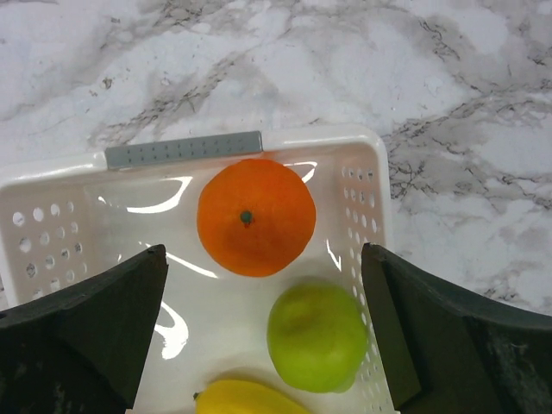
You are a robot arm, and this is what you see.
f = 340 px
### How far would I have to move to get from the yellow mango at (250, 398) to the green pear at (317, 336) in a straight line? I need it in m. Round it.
Best guess: 0.08m.

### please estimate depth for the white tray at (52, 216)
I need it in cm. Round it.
It's 21cm away.

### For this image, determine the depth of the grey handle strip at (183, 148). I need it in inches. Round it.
7in or so.

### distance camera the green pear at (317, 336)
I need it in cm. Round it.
Its depth is about 21cm.

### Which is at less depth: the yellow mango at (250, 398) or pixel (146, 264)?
Pixel (146, 264), it seems.

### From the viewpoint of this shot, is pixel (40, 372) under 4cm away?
No

